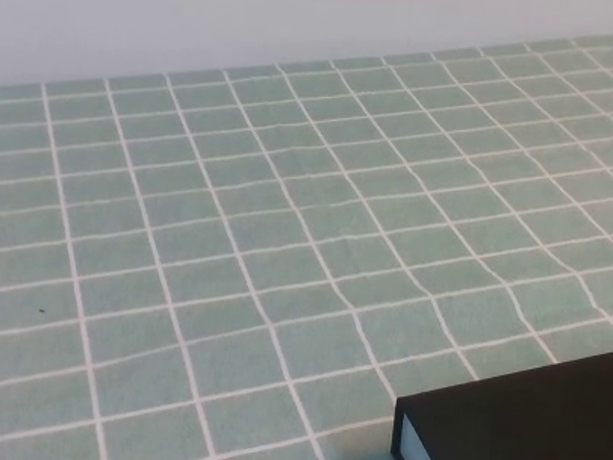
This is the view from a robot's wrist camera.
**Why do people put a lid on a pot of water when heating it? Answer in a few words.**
So it boils faster

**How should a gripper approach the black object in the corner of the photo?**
Move in slowly and line up with its straight edges before closing on it.

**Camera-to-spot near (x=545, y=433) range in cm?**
39.5

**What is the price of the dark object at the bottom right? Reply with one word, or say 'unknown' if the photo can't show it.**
Unknown

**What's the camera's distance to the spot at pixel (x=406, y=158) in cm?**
67.0

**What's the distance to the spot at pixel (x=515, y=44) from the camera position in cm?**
84.6

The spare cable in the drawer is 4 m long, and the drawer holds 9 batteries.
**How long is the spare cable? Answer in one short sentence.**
The spare cable is 4 m long.

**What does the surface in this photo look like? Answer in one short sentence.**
It is a pale green surface with a grid of white lines.

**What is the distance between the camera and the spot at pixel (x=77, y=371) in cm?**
48.1

